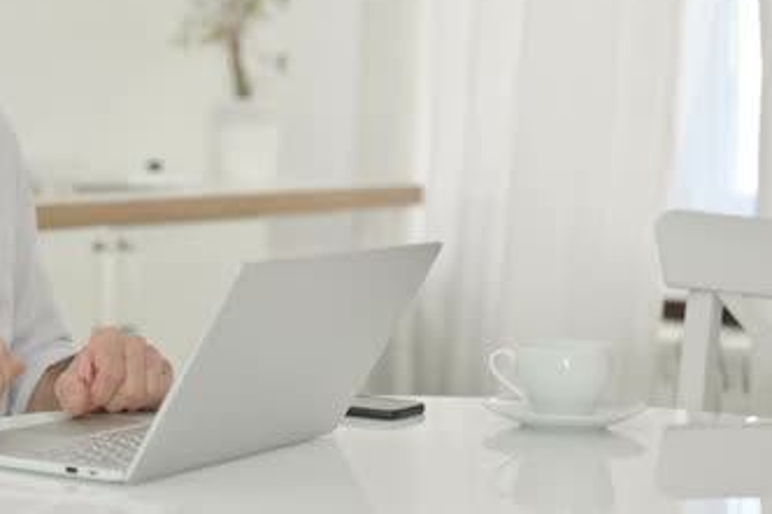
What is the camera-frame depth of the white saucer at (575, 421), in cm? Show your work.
Edges: (485, 403), (641, 413)
True size across the view ≈ 14.1 cm
Size in pixels = √((641 - 485)² + (413 - 403)²) = 156 px
Focal length ≈ 2010 px
Distance = focal length · true size / size in pixels = 2010 · 14.1 / 156 = 181.7 cm
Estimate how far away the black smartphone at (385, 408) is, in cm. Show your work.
Edges: (349, 406), (424, 411)
True size across the view ≈ 7.0 cm
Size in pixels = √((424 - 349)² + (411 - 406)²) = 75 px
Distance = focal length · true size / size in pixels = 2010 · 7.0 / 75 = 187.6 cm
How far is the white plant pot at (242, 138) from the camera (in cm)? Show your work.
Edges: (246, 100), (246, 186)
True size across the view ≈ 20.0 cm
Size in pixels = 186 - 100 = 86 px
Distance = focal length · true size / size in pixels = 2010 · 20.0 / 86 = 467.4 cm
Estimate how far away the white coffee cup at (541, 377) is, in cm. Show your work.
Edges: (489, 369), (609, 369)
True size across the view ≈ 11.0 cm
Size in pixels = 609 - 489 = 120 px
Distance = focal length · true size / size in pixels = 2010 · 11.0 / 120 = 184.2 cm
